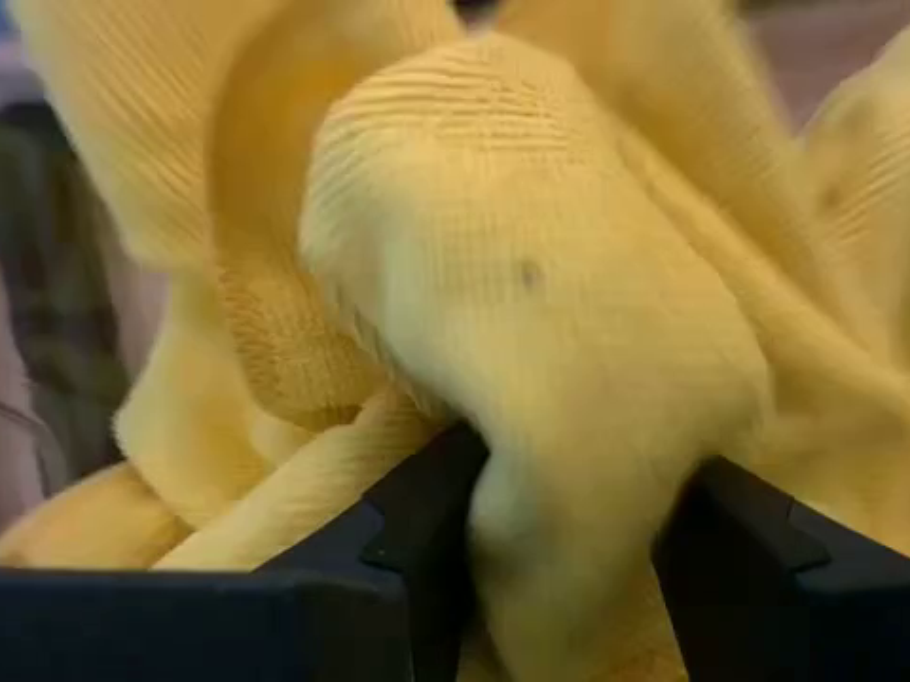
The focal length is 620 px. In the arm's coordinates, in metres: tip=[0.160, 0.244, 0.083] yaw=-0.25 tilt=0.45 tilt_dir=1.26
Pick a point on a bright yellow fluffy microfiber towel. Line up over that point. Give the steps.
Bright yellow fluffy microfiber towel: pixel (626, 275)
Where the gripper would land: (567, 453)
Offset right in the image ≈ 0.004 m
Offset up in the image ≈ 0.025 m
Image right, in the arm's axes = (cos(yaw), sin(yaw)) = (cos(-0.25), sin(-0.25)) = (0.969, -0.247)
Image up, in the arm's axes = (-sin(yaw), cos(yaw)) = (0.247, 0.969)
Move = offset right · image right + offset up · image up = 0.004 · (0.969, -0.247) + 0.025 · (0.247, 0.969) = (0.010, 0.023) m
New position = tip + move = (0.160, 0.244) + (0.010, 0.023) = (0.170, 0.267) m
Length of the move = √(0.010² + 0.023²) = 0.025 m
Lined up before moving (within 0.02 m)? 0.025 ≥ 0.02, so no
